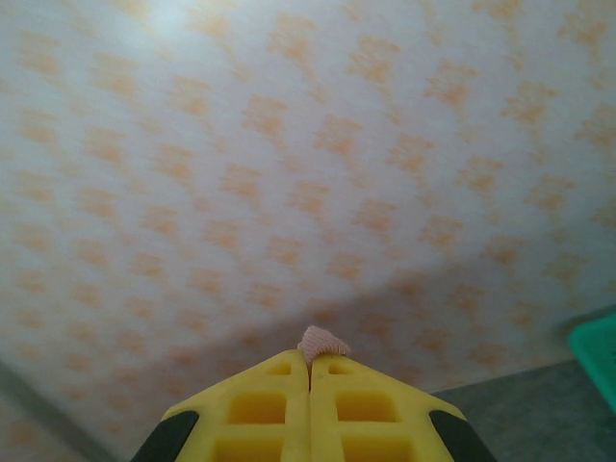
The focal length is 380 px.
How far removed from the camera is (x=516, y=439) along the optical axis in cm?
52.2

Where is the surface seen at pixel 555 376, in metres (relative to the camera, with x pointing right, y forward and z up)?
(0.372, 0.568, -0.227)

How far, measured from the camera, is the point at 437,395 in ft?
2.09

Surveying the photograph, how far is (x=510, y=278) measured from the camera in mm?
542

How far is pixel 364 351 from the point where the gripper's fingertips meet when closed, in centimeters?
57.7

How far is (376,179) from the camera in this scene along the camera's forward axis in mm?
489

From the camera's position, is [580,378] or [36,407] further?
[36,407]

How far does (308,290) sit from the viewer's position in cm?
58.5

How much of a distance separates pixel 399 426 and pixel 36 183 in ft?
2.08

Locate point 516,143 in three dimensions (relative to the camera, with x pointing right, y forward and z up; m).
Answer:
(0.247, 0.452, 0.102)

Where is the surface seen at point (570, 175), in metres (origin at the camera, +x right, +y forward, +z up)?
(0.322, 0.464, 0.065)

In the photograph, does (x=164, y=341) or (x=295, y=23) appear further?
(x=164, y=341)

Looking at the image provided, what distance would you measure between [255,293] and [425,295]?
264 mm

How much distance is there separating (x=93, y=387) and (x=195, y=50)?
0.69 metres

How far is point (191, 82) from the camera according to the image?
44.9cm

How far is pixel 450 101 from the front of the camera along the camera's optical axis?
0.43 meters

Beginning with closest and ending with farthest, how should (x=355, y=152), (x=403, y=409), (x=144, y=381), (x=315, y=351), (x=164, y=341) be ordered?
(x=403, y=409)
(x=315, y=351)
(x=355, y=152)
(x=164, y=341)
(x=144, y=381)

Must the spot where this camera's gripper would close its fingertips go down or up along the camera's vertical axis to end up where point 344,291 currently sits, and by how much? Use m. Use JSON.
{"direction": "down", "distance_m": 0.062}

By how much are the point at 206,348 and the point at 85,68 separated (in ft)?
1.54

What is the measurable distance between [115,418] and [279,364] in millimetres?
906

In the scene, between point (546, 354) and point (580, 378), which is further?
point (546, 354)

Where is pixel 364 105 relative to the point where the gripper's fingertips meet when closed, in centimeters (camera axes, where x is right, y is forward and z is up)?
(6.2, 35.2, 18.0)

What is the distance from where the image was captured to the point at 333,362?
0.272 ft

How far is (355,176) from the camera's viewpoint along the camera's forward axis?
490mm

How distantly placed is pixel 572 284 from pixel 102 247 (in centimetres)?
70.4

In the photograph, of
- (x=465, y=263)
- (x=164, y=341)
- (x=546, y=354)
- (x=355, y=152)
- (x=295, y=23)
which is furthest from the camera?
(x=164, y=341)

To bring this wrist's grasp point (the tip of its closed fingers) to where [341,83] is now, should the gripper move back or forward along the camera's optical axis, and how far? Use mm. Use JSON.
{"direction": "forward", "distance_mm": 342}
